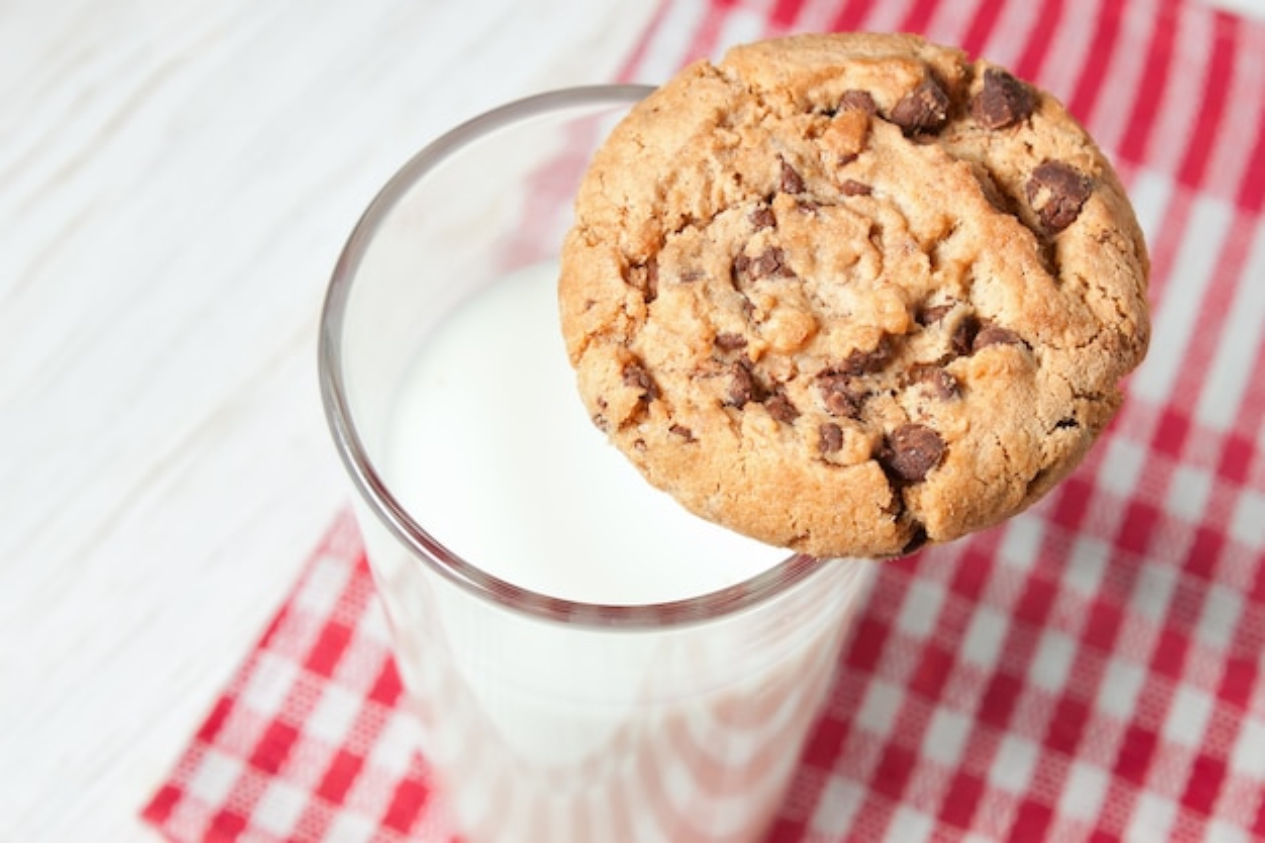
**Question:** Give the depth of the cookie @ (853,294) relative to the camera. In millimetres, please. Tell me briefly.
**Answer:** Maybe 332 mm.

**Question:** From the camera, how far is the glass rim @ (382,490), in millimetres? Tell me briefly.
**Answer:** Estimated at 351 mm.

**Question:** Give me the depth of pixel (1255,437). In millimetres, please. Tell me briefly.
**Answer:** About 480 mm from the camera.

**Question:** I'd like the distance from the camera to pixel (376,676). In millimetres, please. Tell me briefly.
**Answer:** Depth: 450 mm.

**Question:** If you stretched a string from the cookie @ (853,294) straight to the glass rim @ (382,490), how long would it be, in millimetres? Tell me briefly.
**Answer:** Just about 68 mm.

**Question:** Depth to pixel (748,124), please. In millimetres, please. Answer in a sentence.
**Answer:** That's 345 mm.

